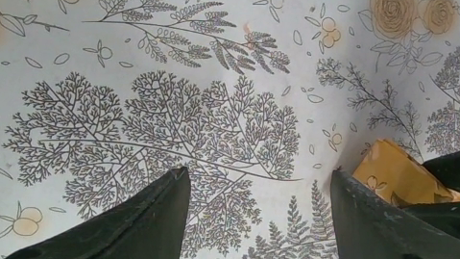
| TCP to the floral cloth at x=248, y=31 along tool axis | 106 millimetres |
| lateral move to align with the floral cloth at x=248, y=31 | 6 millimetres to the left |
